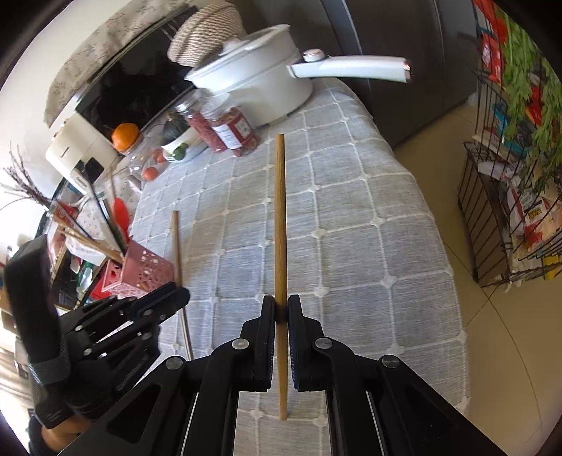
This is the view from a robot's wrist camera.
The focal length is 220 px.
<question>the depth at the spot at (345,218)?</question>
<answer>9.7 inches</answer>
<question>Say how far the spot at (366,240) is from the spot at (156,116).</question>
<answer>25.5 inches</answer>
<question>What's the camera's distance to the spot at (430,243)?</question>
<answer>7.5 inches</answer>
<question>The spot at (366,240) and the spot at (198,336): which one is nearer to the camera?</question>
<answer>The spot at (366,240)</answer>
<question>From where this photo was taken, how far away is the spot at (190,198)?</question>
<answer>15.5 inches</answer>
<question>I'd like the distance from the camera to the spot at (156,116).</question>
<answer>18.6 inches</answer>
<question>What's the z-distance of the spot at (376,119) from the camera?</question>
<answer>18.3 inches</answer>
<question>How distant is the spot at (376,119) from the spot at (430,243)?</question>
<answer>17.5 inches</answer>
